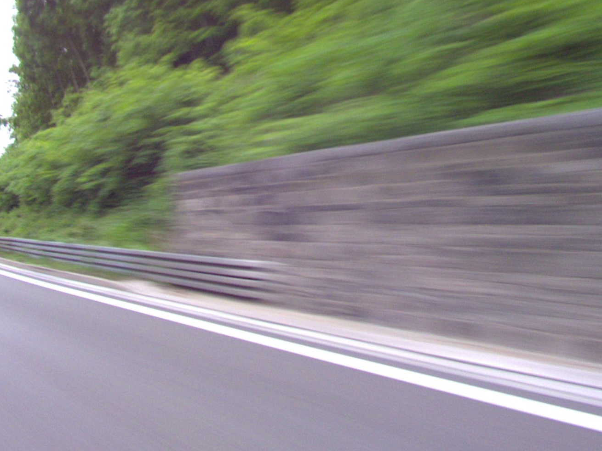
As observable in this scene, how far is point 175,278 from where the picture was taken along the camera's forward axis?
10.1 meters

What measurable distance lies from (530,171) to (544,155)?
223mm

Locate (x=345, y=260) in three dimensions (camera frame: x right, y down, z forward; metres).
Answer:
(0.66, 0.51, 6.93)

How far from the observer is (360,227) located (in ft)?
22.0

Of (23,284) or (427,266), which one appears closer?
(427,266)

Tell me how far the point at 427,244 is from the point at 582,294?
5.83ft

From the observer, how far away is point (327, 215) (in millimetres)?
7126

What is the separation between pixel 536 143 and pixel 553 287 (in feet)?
5.05

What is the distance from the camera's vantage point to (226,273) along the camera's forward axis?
8638 mm

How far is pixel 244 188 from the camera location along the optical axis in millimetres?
8536

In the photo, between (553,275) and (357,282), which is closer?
(553,275)

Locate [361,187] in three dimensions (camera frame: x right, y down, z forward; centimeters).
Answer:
(89, -55, 676)

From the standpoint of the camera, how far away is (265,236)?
8.09 metres

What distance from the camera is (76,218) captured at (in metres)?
21.1

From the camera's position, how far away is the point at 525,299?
520 centimetres

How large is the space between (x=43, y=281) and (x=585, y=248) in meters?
13.0

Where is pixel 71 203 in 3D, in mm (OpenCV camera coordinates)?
(-12527, -1171, 24571)

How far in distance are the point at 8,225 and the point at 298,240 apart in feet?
87.9

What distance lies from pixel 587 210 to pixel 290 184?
14.0 feet

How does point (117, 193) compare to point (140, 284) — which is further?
point (117, 193)

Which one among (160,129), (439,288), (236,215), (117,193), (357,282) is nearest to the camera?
(439,288)

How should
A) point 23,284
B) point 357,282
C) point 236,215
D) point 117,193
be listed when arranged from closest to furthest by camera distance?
1. point 357,282
2. point 236,215
3. point 23,284
4. point 117,193

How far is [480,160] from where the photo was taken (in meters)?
5.62
